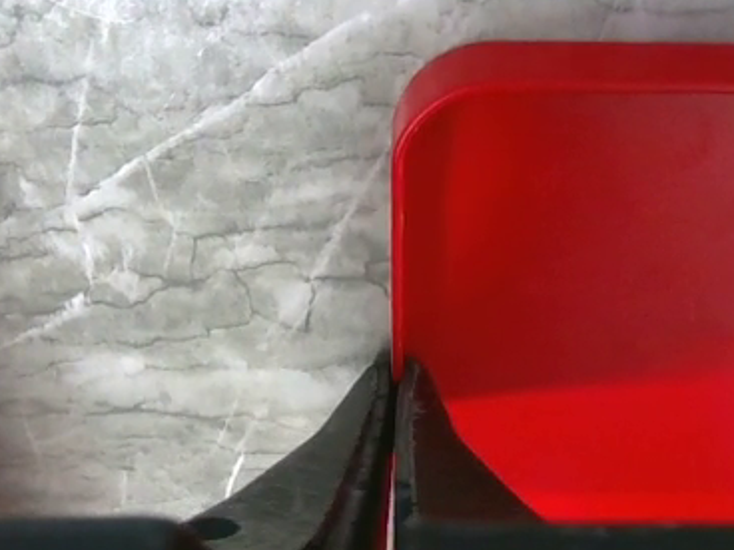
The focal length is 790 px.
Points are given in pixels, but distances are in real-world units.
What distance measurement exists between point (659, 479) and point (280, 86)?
4.58 inches

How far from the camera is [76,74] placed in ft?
0.363

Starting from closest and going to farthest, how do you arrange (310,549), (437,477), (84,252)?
(310,549), (437,477), (84,252)

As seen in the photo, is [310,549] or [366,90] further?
[366,90]

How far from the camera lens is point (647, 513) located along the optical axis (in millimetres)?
173

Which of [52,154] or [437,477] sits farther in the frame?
[52,154]

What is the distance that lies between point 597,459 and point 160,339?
0.091 m

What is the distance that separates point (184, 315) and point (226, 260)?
0.016 m

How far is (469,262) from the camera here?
12.7 centimetres

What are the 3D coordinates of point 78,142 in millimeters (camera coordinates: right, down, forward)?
(-42, -19, 118)

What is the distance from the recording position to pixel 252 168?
0.393 feet

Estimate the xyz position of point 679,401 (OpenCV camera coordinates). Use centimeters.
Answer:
(6.1, 2.5, 14.8)

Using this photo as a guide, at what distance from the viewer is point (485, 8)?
0.335 feet

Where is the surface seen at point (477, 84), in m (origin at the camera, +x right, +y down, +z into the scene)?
(0.014, -0.024, 0.100)

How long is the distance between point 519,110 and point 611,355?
0.054 metres

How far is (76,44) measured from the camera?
0.108 m

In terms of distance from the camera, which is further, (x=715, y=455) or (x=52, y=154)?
(x=715, y=455)

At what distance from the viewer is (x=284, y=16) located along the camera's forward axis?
104 mm

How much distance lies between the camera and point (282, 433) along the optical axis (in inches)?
6.37

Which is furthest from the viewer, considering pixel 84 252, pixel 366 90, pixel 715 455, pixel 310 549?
pixel 715 455

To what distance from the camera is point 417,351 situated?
0.142 meters

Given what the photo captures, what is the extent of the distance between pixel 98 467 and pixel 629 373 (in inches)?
4.42

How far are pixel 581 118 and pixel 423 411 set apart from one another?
4.8 centimetres
